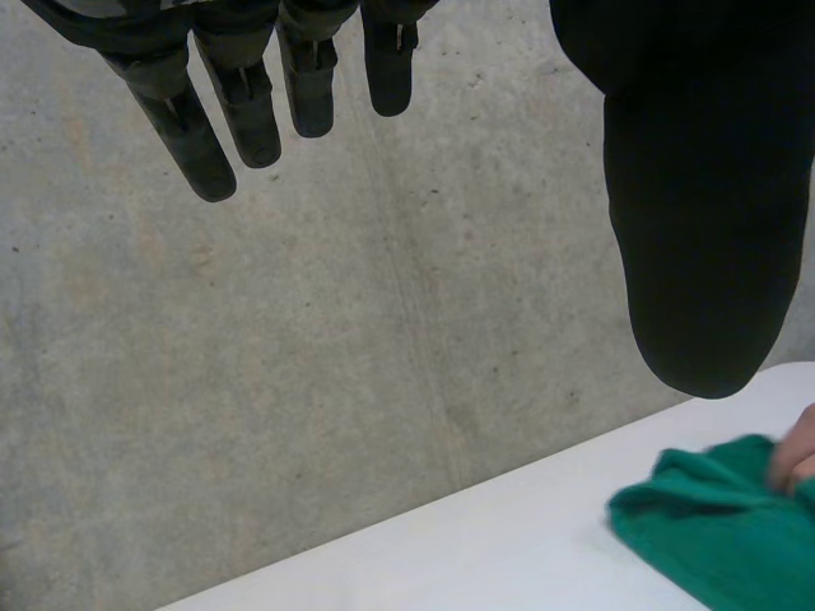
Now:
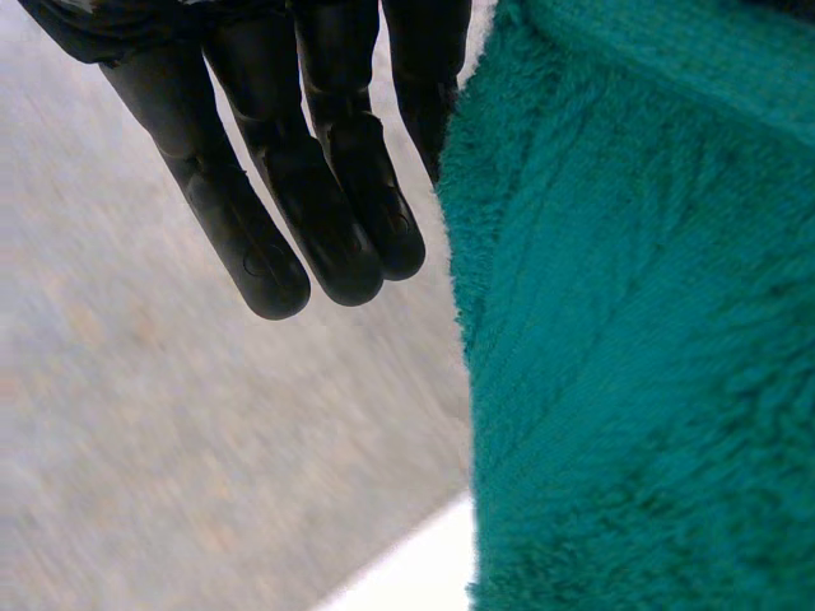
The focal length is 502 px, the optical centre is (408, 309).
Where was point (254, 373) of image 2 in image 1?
[286, 332]
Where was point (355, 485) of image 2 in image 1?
[348, 459]
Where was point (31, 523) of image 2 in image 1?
[60, 408]
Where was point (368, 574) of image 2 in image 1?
[337, 542]
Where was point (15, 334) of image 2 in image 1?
[90, 238]
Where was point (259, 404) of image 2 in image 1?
[283, 360]
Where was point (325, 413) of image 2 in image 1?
[339, 385]
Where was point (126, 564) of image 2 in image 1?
[130, 468]
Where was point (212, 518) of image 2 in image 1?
[213, 450]
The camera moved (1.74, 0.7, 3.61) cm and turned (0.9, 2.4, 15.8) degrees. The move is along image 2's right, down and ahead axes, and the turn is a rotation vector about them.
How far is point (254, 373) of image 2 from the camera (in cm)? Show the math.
Match in image 1: (286, 332)
Lens distortion: small
Without the rotation = (286, 332) rotated by (-0.9, -2.4, -15.8) degrees = (276, 376)
Parallax in x = 276 - 254 = 22 px
Pixels from centre = 276 - 408 = -132 px
Depth = (focal length * move right - pixels from centre * move ahead) / parallax = (502 * 1.74 - (-132) * 3.61) / 22 = (873.48 - (-476.52)) / 22 = 1350 / 22 = 61.4 cm
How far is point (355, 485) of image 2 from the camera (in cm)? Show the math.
Match in image 1: (348, 459)
Lens distortion: small
Without the rotation = (348, 459) rotated by (-0.9, -2.4, -15.8) degrees = (371, 482)
Parallax in x = 371 - 355 = 16 px
Pixels from centre = 371 - 408 = -37 px
Depth = (focal length * move right - pixels from centre * move ahead) / parallax = (502 * 1.74 - (-37) * 3.61) / 16 = (873.48 - (-133.57)) / 16 = 1007.05 / 16 = 62.9 cm
